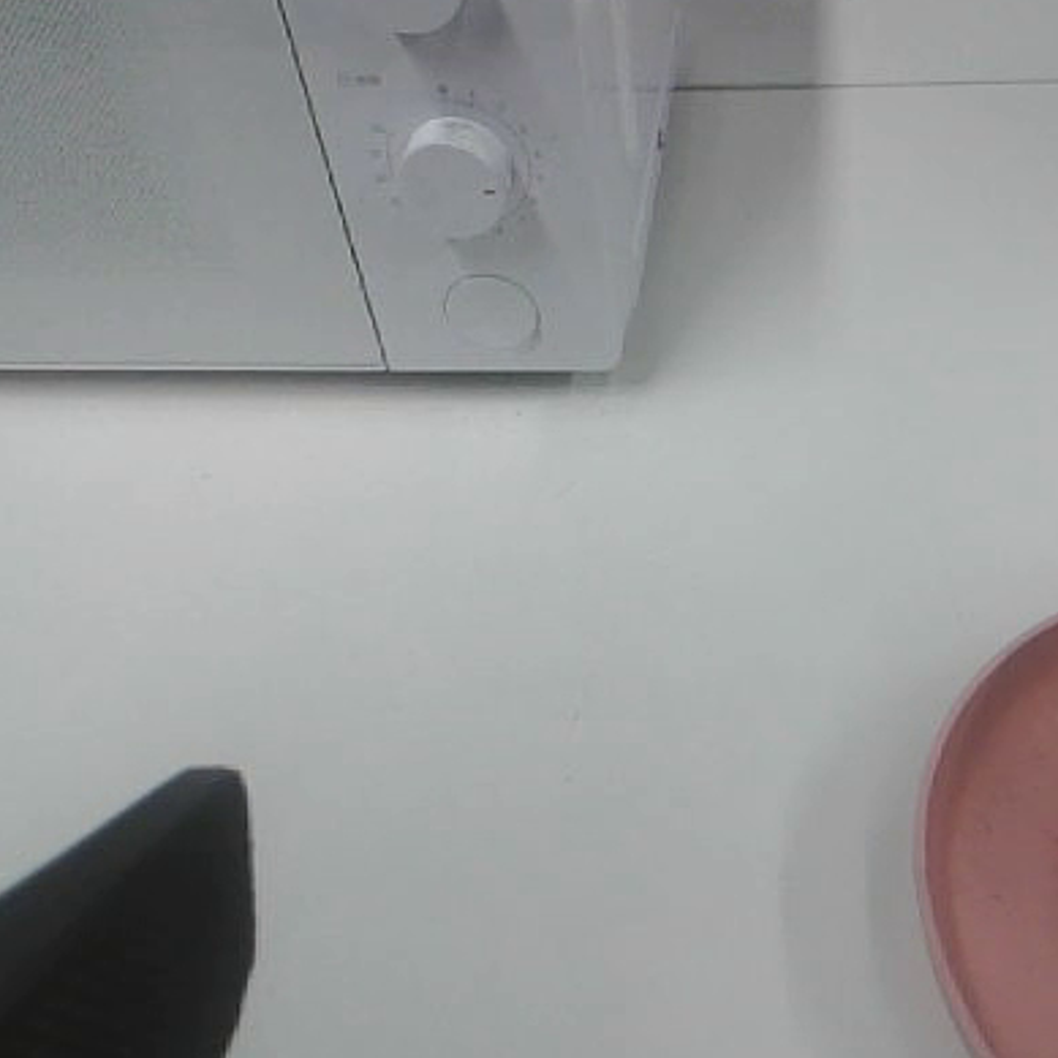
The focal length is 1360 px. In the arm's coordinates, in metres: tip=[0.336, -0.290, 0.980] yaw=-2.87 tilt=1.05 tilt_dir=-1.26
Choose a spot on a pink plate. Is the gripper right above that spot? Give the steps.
Pink plate: at (1056, 730)
Where the gripper would land: below the image
Gap right in the image ≈ 0.097 m
Gap up in the image ≈ 0.145 m
Image right, in the arm's axes = (cos(yaw), sin(yaw)) = (cos(-2.87), sin(-2.87)) = (-0.963, -0.268)
Image up, in the arm's axes = (-sin(yaw), cos(yaw)) = (0.268, -0.963)
Move = gap right × image right + gap up × image up = 0.097 × (-0.963, -0.268) + 0.145 × (0.268, -0.963) = (-0.055, -0.166) m
Target = tip + move = (0.336, -0.290) + (-0.055, -0.166) = (0.281, -0.456) m
Length of the move = √((-0.055)² + (-0.166)²) = 0.175 m
Lined up (within 0.02 m)? 0.175 ≥ 0.02, so no
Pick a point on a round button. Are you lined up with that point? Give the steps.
Round button: at (488, 308)
Where the gripper would land: below the image
Gap right in the image ≈ -0.082 m
Gap up in the image ≈ 0.331 m
Image right, in the arm's axes = (cos(yaw), sin(yaw)) = (cos(-2.87), sin(-2.87)) = (-0.963, -0.268)
Image up, in the arm's axes = (-sin(yaw), cos(yaw)) = (0.268, -0.963)
Move = gap right × image right + gap up × image up = -0.082 × (-0.963, -0.268) + 0.331 × (0.268, -0.963) = (0.168, -0.297) m
Target = tip + move = (0.336, -0.290) + (0.168, -0.297) = (0.504, -0.587) m
Length of the move = √(0.168² + (-0.297)²) = 0.341 m
Lined up (within 0.02 m)? 0.341 ≥ 0.02, so no
